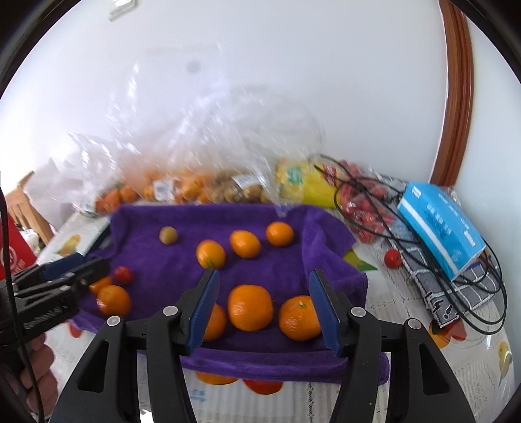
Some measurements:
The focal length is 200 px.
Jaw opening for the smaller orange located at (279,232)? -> roughly 1.4 inches
